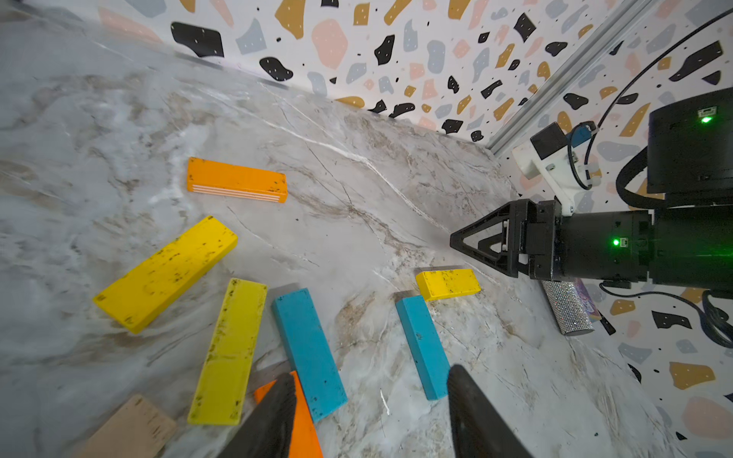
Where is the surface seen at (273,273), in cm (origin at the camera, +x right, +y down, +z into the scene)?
(-8.0, 3.0, 23.2)

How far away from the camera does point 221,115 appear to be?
29.4cm

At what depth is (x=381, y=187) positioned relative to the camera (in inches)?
14.23

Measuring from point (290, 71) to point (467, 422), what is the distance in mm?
457

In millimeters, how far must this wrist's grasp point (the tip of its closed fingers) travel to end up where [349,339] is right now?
144

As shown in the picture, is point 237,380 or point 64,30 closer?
point 237,380

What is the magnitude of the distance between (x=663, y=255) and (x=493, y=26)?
0.422 metres

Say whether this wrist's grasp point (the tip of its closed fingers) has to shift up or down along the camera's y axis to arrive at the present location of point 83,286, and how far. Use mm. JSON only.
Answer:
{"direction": "up", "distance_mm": 21}

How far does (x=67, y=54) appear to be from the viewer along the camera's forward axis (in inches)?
9.67

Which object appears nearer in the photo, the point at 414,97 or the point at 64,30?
the point at 64,30

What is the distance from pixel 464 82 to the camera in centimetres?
50.2

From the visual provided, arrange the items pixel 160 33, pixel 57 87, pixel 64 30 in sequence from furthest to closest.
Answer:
pixel 160 33 → pixel 64 30 → pixel 57 87

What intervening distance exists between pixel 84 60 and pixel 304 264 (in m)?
0.284

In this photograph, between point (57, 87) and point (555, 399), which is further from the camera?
point (555, 399)

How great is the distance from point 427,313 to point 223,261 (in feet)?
0.655

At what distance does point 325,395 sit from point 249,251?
0.130 m

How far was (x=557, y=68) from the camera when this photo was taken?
539 millimetres

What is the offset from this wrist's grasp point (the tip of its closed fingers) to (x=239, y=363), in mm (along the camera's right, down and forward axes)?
(-84, 31, 82)

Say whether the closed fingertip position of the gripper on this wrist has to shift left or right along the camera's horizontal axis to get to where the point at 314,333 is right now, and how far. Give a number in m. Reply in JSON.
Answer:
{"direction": "left", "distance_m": 0.039}

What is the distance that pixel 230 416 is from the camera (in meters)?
0.161

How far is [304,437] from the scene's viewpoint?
17.4cm

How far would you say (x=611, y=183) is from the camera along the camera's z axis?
1.646ft

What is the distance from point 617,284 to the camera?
21.0cm

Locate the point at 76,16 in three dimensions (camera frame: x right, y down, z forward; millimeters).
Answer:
(-314, -230, 284)

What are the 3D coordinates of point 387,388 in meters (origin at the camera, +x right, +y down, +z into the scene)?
(0.022, 0.124, 0.228)

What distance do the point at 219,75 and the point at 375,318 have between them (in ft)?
1.109

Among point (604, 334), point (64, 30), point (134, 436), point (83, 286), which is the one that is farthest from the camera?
point (604, 334)
